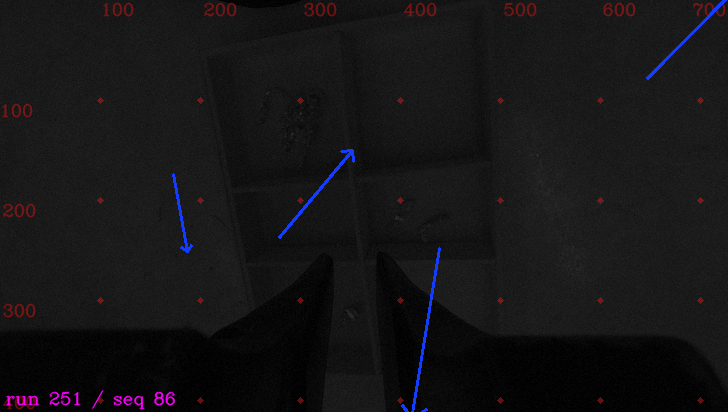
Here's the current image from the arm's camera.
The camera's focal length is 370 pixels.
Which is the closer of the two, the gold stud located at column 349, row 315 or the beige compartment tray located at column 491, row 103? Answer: The beige compartment tray
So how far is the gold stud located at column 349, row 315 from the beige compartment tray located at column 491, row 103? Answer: 0.170 m
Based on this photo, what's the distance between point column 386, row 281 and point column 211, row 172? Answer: 0.198 m
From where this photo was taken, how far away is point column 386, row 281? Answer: 0.114 m
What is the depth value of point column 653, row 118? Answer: 0.202 m
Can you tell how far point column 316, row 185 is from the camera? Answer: 0.225 m
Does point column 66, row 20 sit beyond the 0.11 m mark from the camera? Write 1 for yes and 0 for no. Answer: 1
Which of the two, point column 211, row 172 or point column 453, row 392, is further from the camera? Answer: Point column 211, row 172
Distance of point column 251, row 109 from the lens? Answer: 0.245 m
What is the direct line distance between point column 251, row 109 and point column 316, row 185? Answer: 0.072 m
